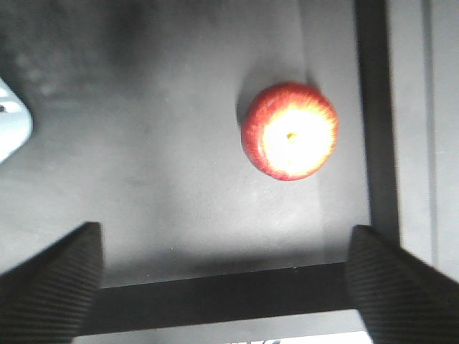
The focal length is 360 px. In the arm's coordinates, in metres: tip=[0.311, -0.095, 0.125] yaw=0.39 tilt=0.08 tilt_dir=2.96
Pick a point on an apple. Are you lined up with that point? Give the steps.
Apple: pixel (289, 127)
Where the gripper would land: (241, 134)
Offset right in the picture ≈ 0.035 m
Offset up in the picture ≈ 0.012 m
Picture right, in the arm's axes = (cos(yaw), sin(yaw)) = (cos(0.39), sin(0.39)) = (0.925, 0.380)
Picture up, in the arm's axes = (-sin(yaw), cos(yaw)) = (-0.380, 0.925)
Move = offset right × picture right + offset up × picture up = 0.035 × (0.925, 0.380) + 0.012 × (-0.380, 0.925) = (0.028, 0.024) m
New position = tip + move = (0.311, -0.095) + (0.028, 0.024) = (0.339, -0.071) m
Length of the move = √(0.028² + 0.024²) = 0.037 m
Lined up (within 0.02 m)? 0.037 ≥ 0.02, so no
